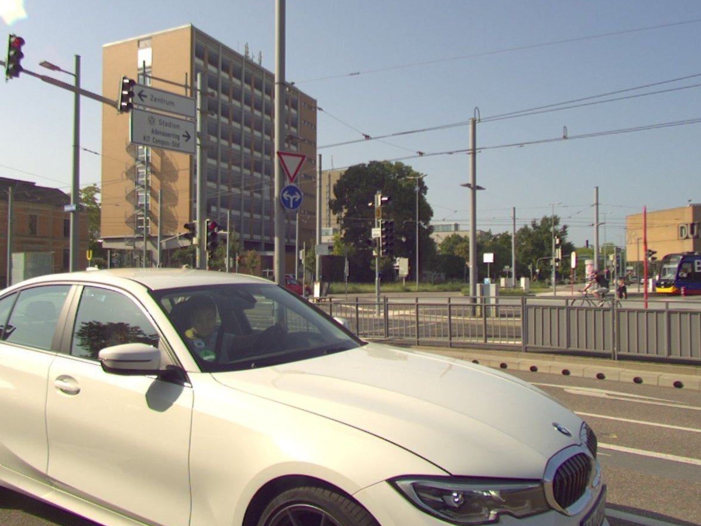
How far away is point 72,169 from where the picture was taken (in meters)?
20.2

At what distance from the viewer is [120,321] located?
4.33 meters

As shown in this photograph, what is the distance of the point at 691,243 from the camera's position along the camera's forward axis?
5604cm

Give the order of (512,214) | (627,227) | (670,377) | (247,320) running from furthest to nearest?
(627,227) → (512,214) → (670,377) → (247,320)

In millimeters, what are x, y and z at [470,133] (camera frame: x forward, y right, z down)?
(22835, 4423, -4727)

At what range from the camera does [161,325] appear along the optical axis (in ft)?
15.7

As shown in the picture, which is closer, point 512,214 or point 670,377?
point 670,377

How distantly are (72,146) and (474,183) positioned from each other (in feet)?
48.1

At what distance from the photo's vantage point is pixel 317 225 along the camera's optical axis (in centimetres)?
3106

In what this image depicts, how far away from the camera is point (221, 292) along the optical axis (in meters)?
4.45

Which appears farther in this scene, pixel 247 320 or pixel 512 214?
pixel 512 214

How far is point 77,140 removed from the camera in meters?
20.3

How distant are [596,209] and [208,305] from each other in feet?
132

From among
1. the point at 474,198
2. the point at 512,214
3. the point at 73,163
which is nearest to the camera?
the point at 73,163

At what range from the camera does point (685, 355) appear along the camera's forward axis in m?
9.39

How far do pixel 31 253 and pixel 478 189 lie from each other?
2692 inches

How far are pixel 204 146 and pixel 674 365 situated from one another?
1216cm

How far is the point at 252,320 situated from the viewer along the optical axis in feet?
14.1

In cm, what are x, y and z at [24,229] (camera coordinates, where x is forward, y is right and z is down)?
(7292, -4183, -412)

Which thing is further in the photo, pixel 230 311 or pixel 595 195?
pixel 595 195

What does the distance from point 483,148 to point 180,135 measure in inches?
360

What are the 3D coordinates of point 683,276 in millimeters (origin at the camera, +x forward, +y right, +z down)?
(48833, 25608, 992)

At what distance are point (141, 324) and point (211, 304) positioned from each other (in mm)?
643
